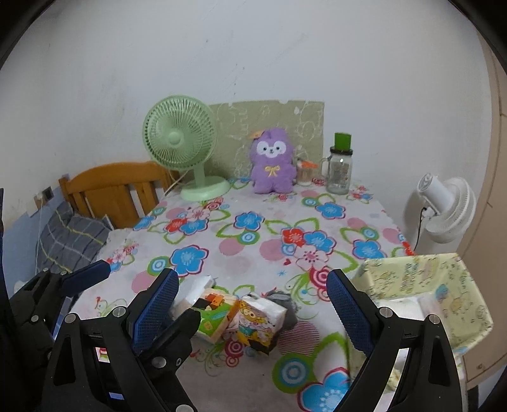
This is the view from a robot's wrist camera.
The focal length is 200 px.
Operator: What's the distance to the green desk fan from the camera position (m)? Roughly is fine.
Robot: About 0.43 meters
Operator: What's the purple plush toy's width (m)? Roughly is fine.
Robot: About 0.12 meters
